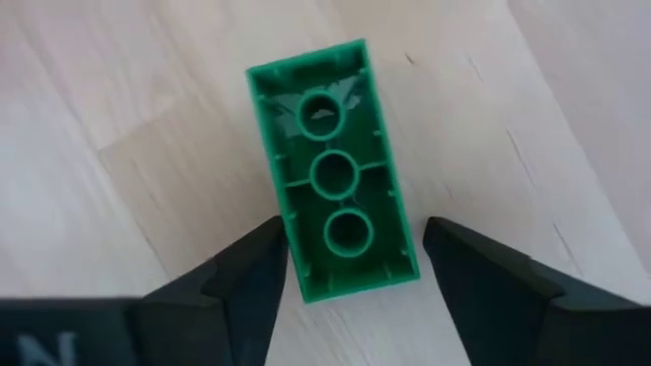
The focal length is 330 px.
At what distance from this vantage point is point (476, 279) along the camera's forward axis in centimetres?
7.6

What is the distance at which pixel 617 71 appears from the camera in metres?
0.100

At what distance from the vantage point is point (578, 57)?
0.100 meters

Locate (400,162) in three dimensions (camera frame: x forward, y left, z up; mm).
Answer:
(103, -24, 6)

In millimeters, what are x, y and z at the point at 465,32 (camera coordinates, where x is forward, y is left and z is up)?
(100, -44, 46)

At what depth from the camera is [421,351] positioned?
0.107 metres

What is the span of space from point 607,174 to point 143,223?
148 mm

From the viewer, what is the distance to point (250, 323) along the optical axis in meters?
0.077

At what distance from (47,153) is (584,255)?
175 millimetres

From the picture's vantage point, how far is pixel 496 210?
0.338ft

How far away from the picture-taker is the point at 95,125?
0.104 meters

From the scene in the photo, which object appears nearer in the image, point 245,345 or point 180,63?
point 245,345

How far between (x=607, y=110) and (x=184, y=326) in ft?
0.420

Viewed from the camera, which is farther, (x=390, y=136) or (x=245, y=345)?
(x=390, y=136)

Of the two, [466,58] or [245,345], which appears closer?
[245,345]

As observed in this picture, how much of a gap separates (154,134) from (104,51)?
0.100 ft

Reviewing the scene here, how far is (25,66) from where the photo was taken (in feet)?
0.340

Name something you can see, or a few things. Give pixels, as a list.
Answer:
- green brick (333, 170)
